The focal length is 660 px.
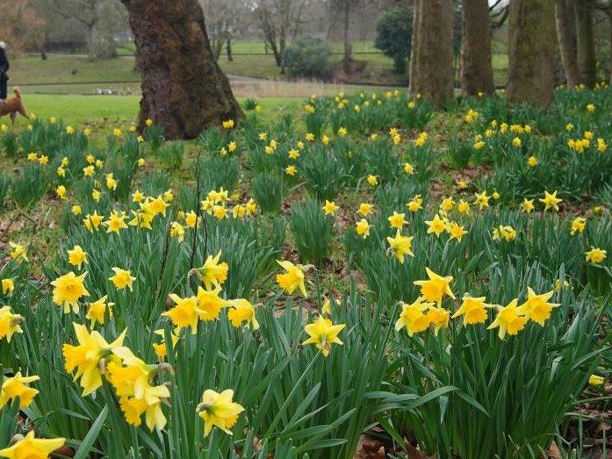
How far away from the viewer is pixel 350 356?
63.2 inches

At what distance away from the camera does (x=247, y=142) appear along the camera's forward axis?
685cm

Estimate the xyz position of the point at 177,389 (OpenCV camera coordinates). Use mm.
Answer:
(-270, 338, 1402)

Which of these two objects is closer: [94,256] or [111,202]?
[94,256]

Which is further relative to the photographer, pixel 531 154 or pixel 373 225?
pixel 531 154

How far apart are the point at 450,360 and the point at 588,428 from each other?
0.62m

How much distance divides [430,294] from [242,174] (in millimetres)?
4746

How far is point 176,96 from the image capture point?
8456mm

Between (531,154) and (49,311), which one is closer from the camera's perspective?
(49,311)

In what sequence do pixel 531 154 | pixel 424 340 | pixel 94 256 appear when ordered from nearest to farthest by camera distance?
pixel 424 340, pixel 94 256, pixel 531 154

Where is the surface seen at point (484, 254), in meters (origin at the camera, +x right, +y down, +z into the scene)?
(0.85, 0.12, 3.07)

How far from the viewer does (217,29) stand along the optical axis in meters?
46.8

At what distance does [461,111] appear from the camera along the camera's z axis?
9553 millimetres

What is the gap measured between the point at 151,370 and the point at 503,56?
1979 inches

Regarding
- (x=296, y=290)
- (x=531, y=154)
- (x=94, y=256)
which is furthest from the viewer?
(x=531, y=154)

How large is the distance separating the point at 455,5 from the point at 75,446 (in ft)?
101

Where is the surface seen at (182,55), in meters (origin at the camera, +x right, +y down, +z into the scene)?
(-1.55, -2.19, 8.33)

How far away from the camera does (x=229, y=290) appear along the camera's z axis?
106 inches

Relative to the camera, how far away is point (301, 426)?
5.05 feet

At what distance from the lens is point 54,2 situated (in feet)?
147

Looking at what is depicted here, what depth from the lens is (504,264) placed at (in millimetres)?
2381

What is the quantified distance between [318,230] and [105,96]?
54.2 ft

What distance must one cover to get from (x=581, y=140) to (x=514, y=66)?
3.89 metres
